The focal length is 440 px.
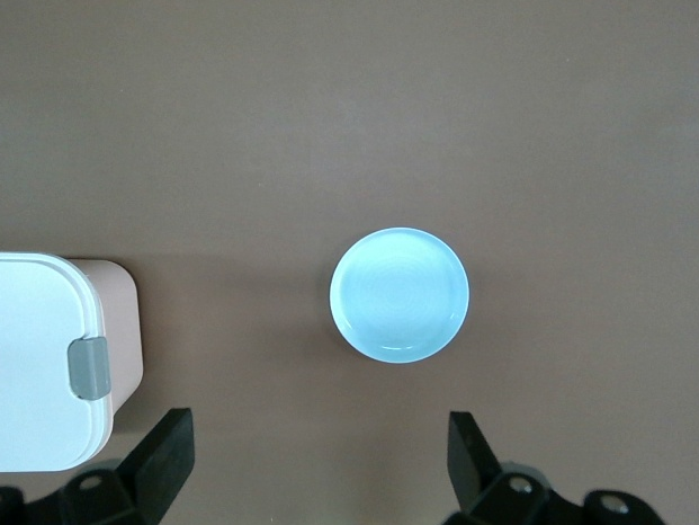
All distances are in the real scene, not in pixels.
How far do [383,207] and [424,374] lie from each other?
0.242m

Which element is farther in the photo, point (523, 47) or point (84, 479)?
point (523, 47)

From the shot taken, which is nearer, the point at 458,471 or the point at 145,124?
the point at 458,471

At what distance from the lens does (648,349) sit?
0.609m

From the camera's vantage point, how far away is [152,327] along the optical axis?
1.996 ft

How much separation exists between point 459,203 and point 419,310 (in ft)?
0.505

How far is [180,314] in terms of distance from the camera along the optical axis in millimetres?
605

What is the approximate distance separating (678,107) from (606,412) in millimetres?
429

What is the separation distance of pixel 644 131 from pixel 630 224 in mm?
123

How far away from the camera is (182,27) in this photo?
0.549 meters

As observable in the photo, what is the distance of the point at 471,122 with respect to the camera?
56.4 centimetres

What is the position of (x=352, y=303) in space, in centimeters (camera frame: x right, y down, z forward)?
(0.5, 5.6, 59.3)

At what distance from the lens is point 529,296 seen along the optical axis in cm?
59.8

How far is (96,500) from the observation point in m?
0.100

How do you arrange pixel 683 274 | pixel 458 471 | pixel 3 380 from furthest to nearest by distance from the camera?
pixel 683 274 > pixel 3 380 > pixel 458 471

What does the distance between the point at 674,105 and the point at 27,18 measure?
835 millimetres

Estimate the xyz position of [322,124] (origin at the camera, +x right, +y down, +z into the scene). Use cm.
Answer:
(-3.5, -17.9, 56.6)

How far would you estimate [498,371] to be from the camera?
0.614 m

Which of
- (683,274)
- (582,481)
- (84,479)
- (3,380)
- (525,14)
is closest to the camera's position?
(84,479)

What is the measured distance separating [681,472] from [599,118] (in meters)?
0.532

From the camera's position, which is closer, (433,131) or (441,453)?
(433,131)

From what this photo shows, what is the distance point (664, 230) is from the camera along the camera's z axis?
583 millimetres

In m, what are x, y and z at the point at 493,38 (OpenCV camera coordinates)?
(0.183, -0.284, 0.549)
